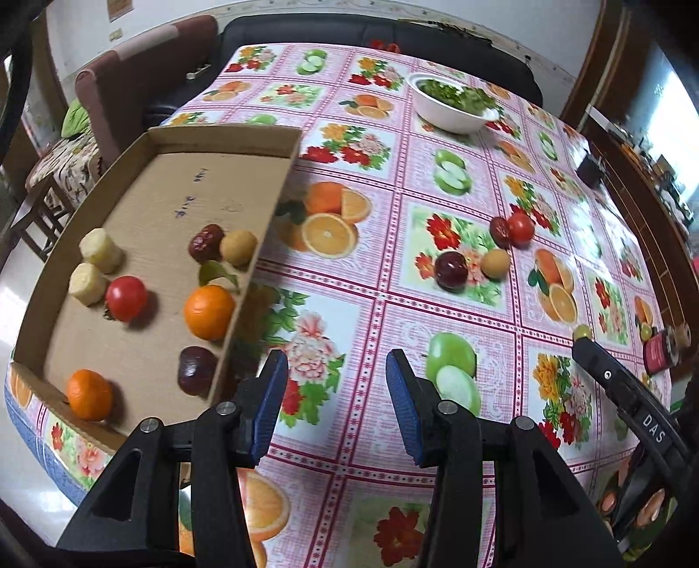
Please determine whether the spot at pixel <112, 276> is closer to the camera than the cardboard tray at <175, 184>. (Y/N) Answer: Y
Now find how far the cardboard tray at <175, 184> is from the spot at pixel <174, 158>. Tell me briefly. Answer: About 5.7 cm, straight-line.
Along the viewing direction, how far away is the spot at pixel <360, 76>? Tell me briefly. Answer: 36.7 cm or so.
Of the two, the spot at pixel <174, 158> and the spot at pixel <349, 301>, which is closest to the camera? Answer in a sentence. Answer: The spot at pixel <349, 301> is nearer the lens.
